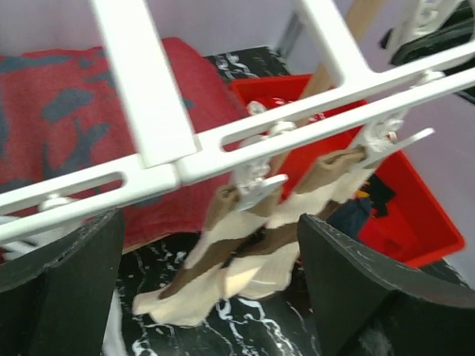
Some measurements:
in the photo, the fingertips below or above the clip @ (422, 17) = below
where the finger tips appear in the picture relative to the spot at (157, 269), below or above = above
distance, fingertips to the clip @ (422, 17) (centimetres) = 18.4
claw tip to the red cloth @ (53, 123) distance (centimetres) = 38.1
